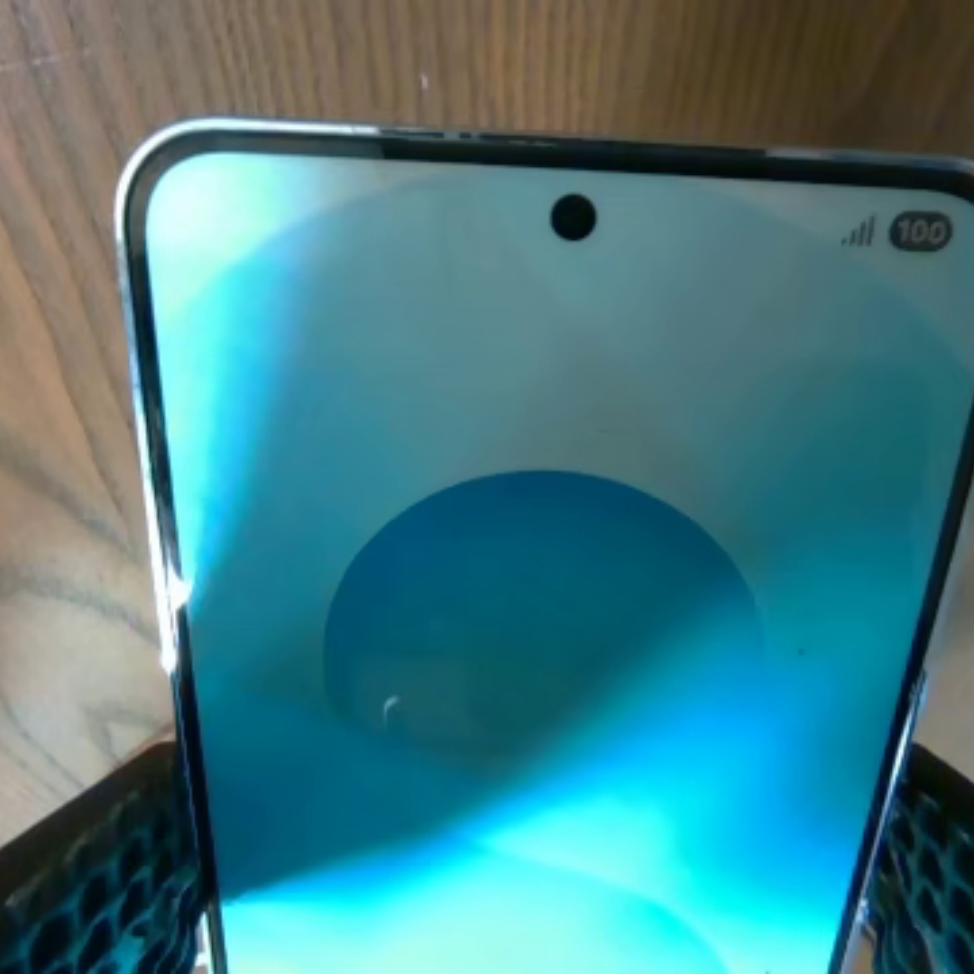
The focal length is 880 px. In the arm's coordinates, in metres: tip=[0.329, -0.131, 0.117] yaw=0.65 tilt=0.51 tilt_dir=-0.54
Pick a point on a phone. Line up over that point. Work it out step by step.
Phone: at (566, 382)
Spot straight below the gripper: (514, 799)
Error right in the picture ≈ 0.008 m
Error up in the picture ≈ 0.044 m
Picture right, in the arm's axes = (cos(yaw), sin(yaw)) = (cos(0.65), sin(0.65)) = (0.796, 0.605)
Picture up, in the arm's axes = (-sin(yaw), cos(yaw)) = (-0.605, 0.796)
Move = error right × picture right + error up × picture up = 0.008 × (0.796, 0.605) + 0.044 × (-0.605, 0.796) = (-0.020, 0.040) m
Goal = tip + move = (0.329, -0.131) + (-0.020, 0.040) = (0.309, -0.091) m
Distance to move = √((-0.020)² + 0.040²) = 0.045 m
Lined up before the move (within 0.02 m)? 0.045 ≥ 0.02, so no
